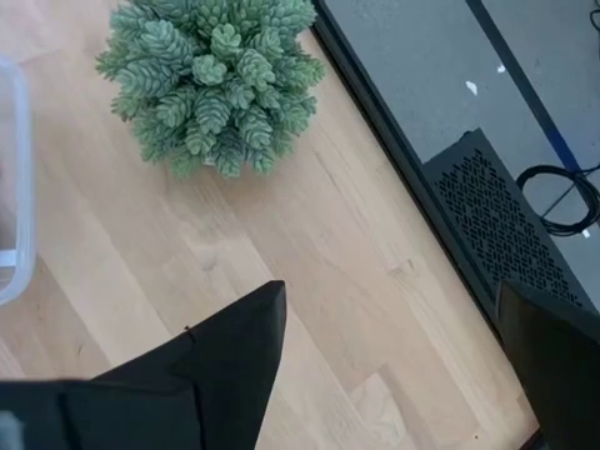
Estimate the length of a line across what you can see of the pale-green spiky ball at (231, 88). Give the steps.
Physical size: about 12.1 cm
Edge pixels: (121, 88), (308, 88)
Size in pixels = 308 - 121 = 187 px
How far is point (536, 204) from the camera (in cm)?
152.6
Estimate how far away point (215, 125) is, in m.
0.245
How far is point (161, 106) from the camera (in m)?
0.243
